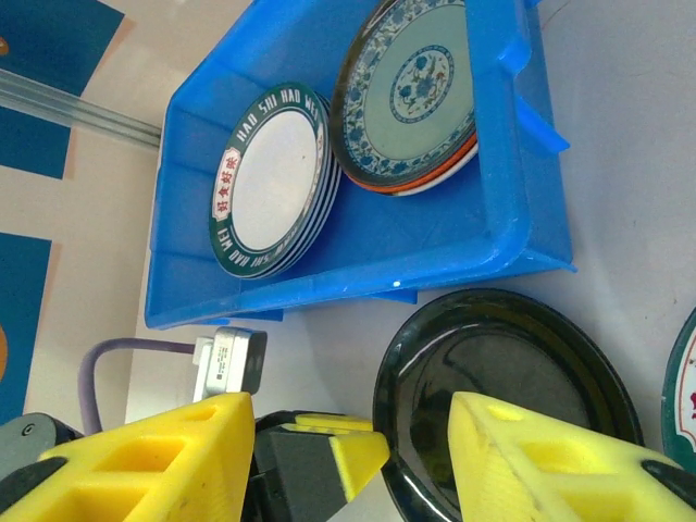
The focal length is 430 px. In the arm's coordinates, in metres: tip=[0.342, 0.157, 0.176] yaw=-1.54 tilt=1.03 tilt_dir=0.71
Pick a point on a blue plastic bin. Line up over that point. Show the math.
Blue plastic bin: at (494, 222)
Spot straight below the gripper: (588, 395)
Gap right in the picture ≈ 0.004 m
Gap up in the picture ≈ 0.061 m
Picture right, in the arm's axes = (cos(yaw), sin(yaw)) = (cos(-1.54), sin(-1.54)) = (0.031, -1.000)
Picture up, in the arm's axes = (-sin(yaw), cos(yaw)) = (1.000, 0.031)
Move = gap right · picture right + gap up · picture up = 0.004 · (0.031, -1.000) + 0.061 · (1.000, 0.031) = (0.061, -0.002) m
New position = tip + move = (0.342, 0.157) + (0.061, -0.002) = (0.403, 0.155) m
Length of the move = √(0.061² + (-0.002)²) = 0.061 m
Lined up to begin with (within 0.02 m)? 0.061 ≥ 0.02, so no
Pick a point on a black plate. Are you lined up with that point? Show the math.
Black plate: at (496, 343)
Spot straight below the gripper: (588, 395)
Gap right in the picture ≈ -0.046 m
Gap up in the picture ≈ 0.026 m
Picture right, in the arm's axes = (cos(yaw), sin(yaw)) = (cos(-1.54), sin(-1.54)) = (0.031, -1.000)
Picture up, in the arm's axes = (-sin(yaw), cos(yaw)) = (1.000, 0.031)
Move = gap right · picture right + gap up · picture up = -0.046 · (0.031, -1.000) + 0.026 · (1.000, 0.031) = (0.025, 0.047) m
New position = tip + move = (0.342, 0.157) + (0.025, 0.047) = (0.367, 0.204) m
Length of the move = √(0.025² + 0.047²) = 0.053 m
Lined up (within 0.02 m)? 0.053 ≥ 0.02, so no
